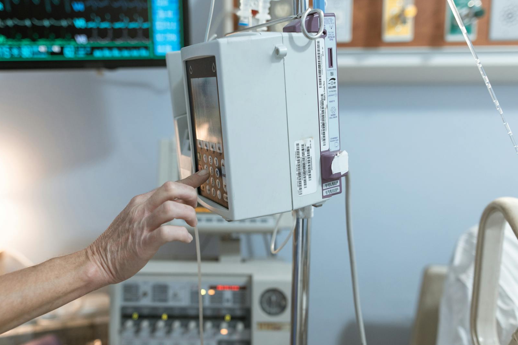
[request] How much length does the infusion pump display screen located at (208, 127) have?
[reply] 7.1in
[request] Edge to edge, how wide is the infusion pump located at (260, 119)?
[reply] 7.6in
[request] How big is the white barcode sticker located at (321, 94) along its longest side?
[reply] 5.3in
